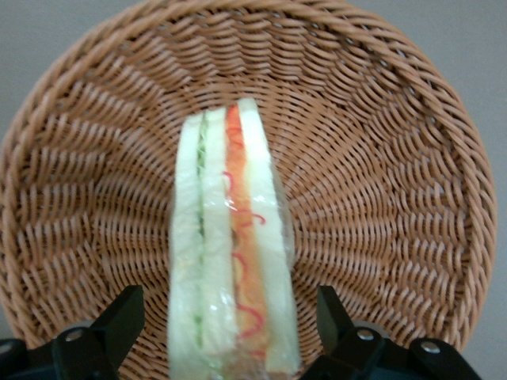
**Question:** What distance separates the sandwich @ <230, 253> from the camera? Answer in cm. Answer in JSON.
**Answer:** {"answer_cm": 12.7}

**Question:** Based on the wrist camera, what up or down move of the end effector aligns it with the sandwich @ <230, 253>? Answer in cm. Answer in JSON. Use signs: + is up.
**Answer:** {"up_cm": 3.3}

